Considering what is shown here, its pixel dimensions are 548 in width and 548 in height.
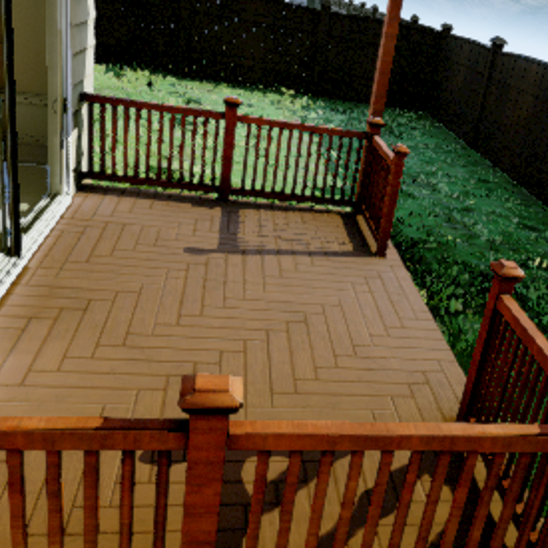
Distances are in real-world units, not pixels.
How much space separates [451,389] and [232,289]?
5.97 feet

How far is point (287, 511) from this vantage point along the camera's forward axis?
220cm

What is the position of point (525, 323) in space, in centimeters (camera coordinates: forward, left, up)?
(288, -121, -24)

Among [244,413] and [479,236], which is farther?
[479,236]

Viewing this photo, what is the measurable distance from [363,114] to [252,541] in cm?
1336

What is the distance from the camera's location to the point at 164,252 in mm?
5395

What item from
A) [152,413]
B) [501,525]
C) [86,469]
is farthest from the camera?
[152,413]

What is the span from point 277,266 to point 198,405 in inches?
137

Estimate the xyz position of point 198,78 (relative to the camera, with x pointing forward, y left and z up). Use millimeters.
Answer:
(15684, 1647, 4654)

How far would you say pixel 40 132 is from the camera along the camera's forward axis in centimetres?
694

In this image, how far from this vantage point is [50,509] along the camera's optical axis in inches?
83.9

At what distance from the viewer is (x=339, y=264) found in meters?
5.56

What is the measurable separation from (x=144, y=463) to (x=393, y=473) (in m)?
1.20

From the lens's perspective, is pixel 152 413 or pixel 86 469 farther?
pixel 152 413

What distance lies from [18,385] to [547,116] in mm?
8873

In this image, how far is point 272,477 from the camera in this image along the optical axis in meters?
3.13

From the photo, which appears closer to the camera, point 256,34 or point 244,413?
point 244,413

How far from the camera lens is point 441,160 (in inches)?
448

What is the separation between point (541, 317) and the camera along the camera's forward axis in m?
5.72

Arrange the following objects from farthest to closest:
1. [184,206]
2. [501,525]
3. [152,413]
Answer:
[184,206]
[152,413]
[501,525]

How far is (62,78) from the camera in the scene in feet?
18.5

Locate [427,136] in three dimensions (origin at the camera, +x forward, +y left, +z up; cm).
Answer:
(1330, -336, 296)

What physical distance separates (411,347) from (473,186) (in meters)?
6.35
